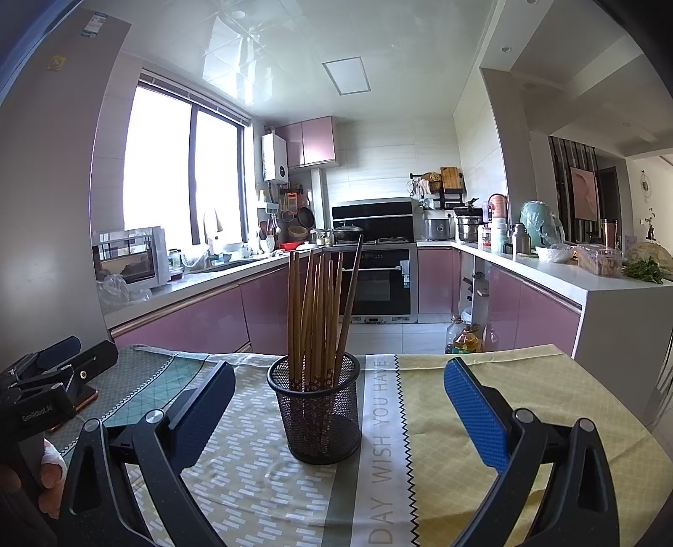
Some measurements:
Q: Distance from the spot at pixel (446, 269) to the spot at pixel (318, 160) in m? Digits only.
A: 1.74
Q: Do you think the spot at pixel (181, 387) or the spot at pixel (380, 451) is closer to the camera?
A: spot at pixel (380, 451)
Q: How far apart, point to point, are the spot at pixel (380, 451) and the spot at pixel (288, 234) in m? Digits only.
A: 2.75
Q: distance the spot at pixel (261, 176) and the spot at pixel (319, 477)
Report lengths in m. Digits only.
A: 2.64
